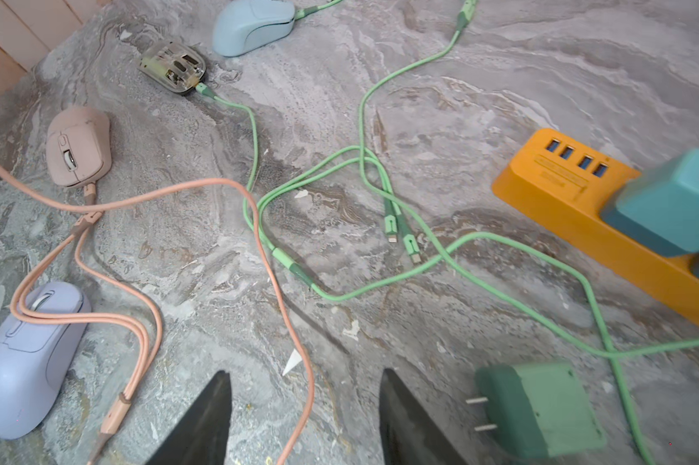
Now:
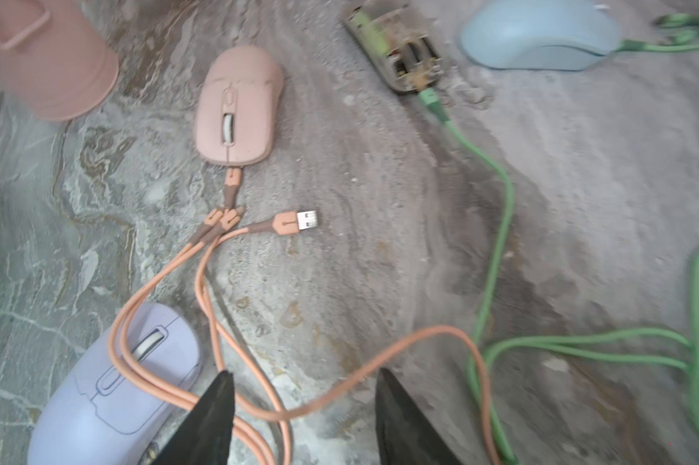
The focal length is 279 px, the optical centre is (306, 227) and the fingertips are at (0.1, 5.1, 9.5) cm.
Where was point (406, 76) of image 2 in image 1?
[181, 82]
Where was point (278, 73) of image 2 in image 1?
[102, 116]
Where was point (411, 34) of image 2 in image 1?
[175, 57]
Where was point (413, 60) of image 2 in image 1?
[181, 71]
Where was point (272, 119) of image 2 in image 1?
[103, 144]
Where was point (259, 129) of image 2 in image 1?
[92, 151]
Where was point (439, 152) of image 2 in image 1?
[216, 116]
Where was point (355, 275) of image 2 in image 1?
[179, 207]
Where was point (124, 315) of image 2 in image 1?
[19, 292]
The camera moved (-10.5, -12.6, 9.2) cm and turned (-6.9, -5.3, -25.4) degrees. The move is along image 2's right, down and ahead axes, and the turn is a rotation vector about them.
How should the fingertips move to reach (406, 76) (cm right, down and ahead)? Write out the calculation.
Match in image 1: (181, 82)
Lens distortion: small
Without the rotation = (181, 82) rotated by (6.9, 5.3, 25.4) degrees = (286, 4)
Shift in x = 286 - 406 = -120 px
Pixels from centre = 286 - 306 = -20 px
Depth = (focal length · move right - pixels from centre · move ahead) / shift = (279 · (-10.5) - (-20) · 9.2) / (-120) = (-2929.5 - (-184)) / (-120) = -2745.5 / (-120) = 22.9 cm
Right of the camera ≈ 8.2 cm
Down from the camera ≈ -11.6 cm
Offset = (right, down, depth) - fingertips = (8.2, -11.6, 22.9) - (0.1, 5.1, 9.5) = (8.1, -16.7, 13.4) cm
Would closing now pinch that exact spot? no
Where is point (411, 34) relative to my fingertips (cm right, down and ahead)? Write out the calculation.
Match in image 1: (175, 57)
Lens distortion: small
Without the rotation = (175, 57) rotated by (6.9, 5.3, 25.4) degrees = (291, -25)
Shift in x = 291 - 411 = -120 px
Pixels from centre = 291 - 306 = -15 px
Depth = (focal length · move right - pixels from centre · move ahead) / shift = (279 · (-10.5) - (-15) · 9.2) / (-120) = (-2929.5 - (-138)) / (-120) = -2791.5 / (-120) = 23.3 cm
Right of the camera ≈ 8.8 cm
Down from the camera ≈ -15.1 cm
Offset = (right, down, depth) - fingertips = (8.8, -15.1, 23.3) - (0.1, 5.1, 9.5) = (8.7, -20.2, 13.8) cm
Would closing now pinch that exact spot? no
